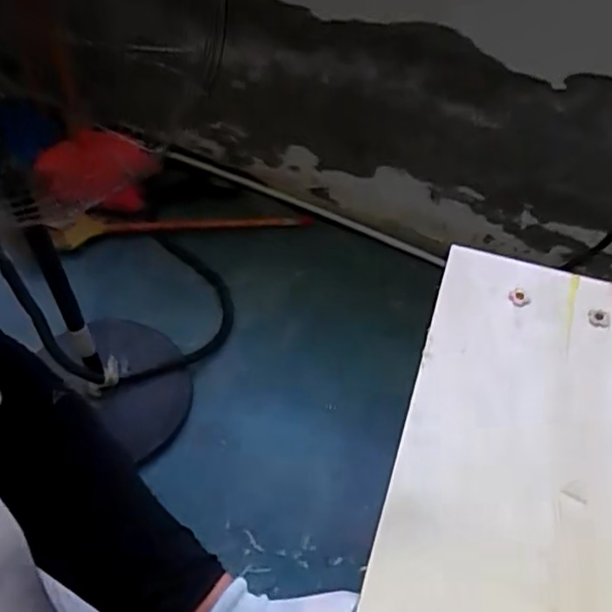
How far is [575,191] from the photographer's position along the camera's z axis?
1565 mm

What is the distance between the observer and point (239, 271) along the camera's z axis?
1.79 meters

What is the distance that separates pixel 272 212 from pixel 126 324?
0.55 meters

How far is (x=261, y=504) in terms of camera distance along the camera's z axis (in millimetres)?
1528

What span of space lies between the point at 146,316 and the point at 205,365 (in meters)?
0.23

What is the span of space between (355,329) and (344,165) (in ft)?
1.59

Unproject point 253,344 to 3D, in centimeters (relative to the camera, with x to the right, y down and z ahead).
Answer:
(-13.5, 9.8, 167.6)

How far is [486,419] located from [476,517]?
74 millimetres

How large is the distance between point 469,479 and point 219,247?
4.777ft

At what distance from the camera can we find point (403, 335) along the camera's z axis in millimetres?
1685

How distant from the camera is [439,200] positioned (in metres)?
1.79

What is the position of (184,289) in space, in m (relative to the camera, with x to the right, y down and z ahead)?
(-0.333, -0.044, 1.768)

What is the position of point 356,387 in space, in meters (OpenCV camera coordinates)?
(0.128, 0.207, 1.642)

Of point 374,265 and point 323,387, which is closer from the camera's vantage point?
point 323,387

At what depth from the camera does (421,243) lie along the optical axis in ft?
6.20

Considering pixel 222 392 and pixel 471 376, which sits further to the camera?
pixel 222 392

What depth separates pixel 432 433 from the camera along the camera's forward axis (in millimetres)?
467

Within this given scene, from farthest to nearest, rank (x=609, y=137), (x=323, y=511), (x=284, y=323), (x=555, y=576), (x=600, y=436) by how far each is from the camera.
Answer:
(x=284, y=323) > (x=323, y=511) > (x=609, y=137) > (x=600, y=436) > (x=555, y=576)

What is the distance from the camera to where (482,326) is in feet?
1.70

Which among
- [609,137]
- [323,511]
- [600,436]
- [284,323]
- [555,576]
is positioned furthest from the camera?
[284,323]

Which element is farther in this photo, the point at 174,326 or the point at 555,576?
the point at 174,326

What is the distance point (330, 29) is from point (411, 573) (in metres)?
1.35

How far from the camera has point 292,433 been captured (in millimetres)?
1609
